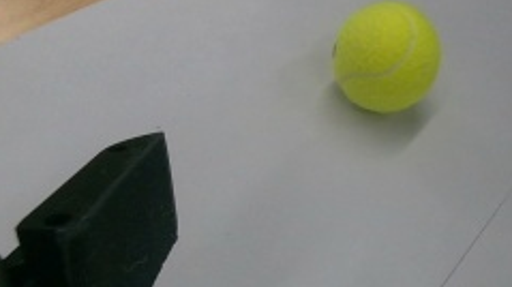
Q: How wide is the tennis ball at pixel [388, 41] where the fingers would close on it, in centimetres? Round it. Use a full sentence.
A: Measured across, the tennis ball at pixel [388, 41] comes to 6 cm.
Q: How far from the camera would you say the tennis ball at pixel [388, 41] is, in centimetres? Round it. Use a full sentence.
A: The tennis ball at pixel [388, 41] appears at a camera distance of 26 cm.
